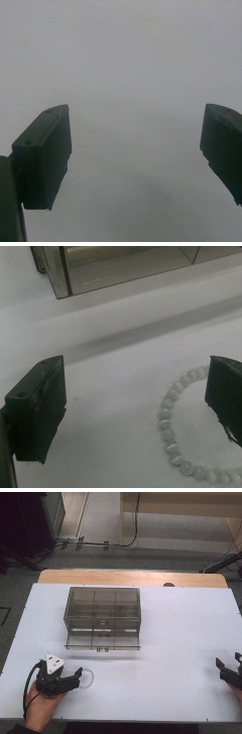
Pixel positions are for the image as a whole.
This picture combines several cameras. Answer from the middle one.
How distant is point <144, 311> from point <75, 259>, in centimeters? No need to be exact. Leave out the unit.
7
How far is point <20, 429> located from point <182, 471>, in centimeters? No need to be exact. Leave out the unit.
8
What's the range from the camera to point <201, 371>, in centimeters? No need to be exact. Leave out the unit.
13
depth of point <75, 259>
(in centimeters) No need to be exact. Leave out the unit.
9
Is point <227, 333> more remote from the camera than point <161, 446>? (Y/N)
Y
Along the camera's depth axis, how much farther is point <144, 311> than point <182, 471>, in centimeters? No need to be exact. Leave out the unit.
5
